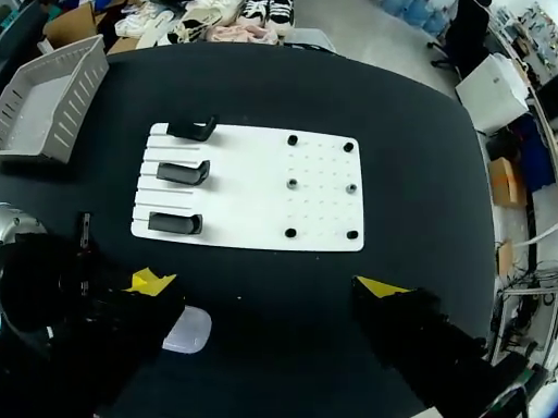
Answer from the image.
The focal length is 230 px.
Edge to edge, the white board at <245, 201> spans 156 millimetres.
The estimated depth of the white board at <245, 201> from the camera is 276 millimetres.
